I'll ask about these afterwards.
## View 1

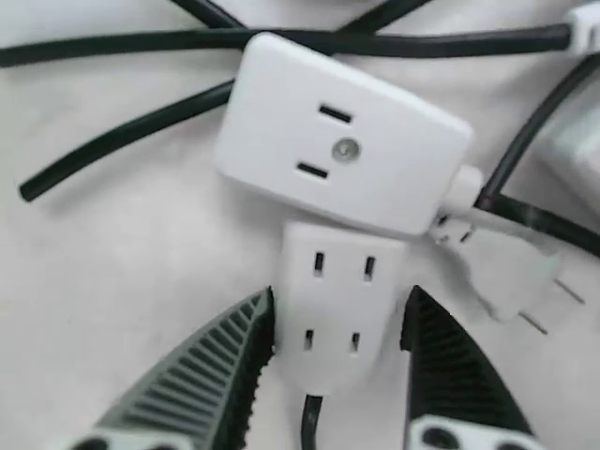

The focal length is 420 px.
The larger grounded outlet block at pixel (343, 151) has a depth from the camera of 9cm.
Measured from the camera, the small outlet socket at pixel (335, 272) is 10cm away.
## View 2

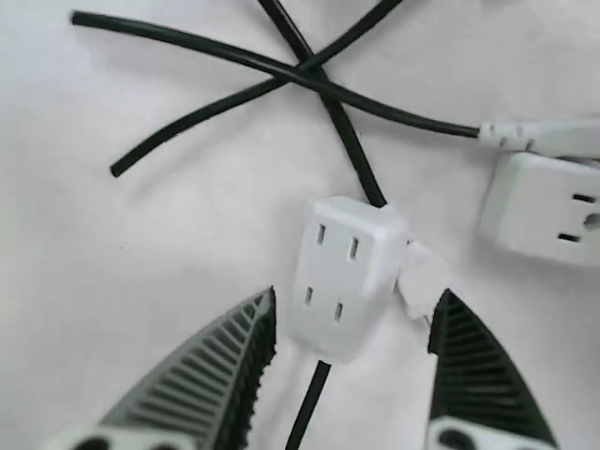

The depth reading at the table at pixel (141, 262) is 16cm.
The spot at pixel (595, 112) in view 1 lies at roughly 10cm from the camera.
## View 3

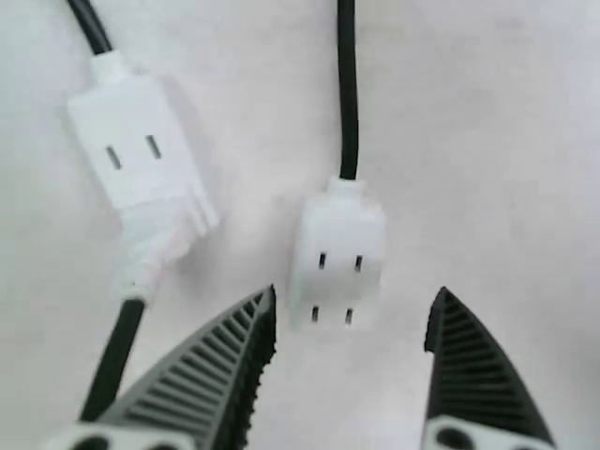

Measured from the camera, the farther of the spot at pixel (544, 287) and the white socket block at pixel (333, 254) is the spot at pixel (544, 287).
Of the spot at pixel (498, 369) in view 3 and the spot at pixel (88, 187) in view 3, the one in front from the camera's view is the spot at pixel (498, 369) in view 3.
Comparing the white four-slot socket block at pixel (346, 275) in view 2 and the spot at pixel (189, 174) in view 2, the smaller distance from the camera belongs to the white four-slot socket block at pixel (346, 275) in view 2.
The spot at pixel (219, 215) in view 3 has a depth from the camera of 15cm.
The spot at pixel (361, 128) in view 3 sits 14cm from the camera.
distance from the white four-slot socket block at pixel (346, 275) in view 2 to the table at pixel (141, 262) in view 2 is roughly 8cm
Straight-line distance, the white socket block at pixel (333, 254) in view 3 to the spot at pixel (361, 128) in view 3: 4cm.
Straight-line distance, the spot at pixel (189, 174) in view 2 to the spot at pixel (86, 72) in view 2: 5cm.
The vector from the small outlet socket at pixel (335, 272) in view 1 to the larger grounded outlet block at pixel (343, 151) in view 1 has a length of 3cm.
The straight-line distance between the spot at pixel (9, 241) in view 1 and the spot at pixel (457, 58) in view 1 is 13cm.
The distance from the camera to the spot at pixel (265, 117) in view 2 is 14cm.
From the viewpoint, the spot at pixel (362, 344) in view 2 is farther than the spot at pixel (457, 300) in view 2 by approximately 2cm.
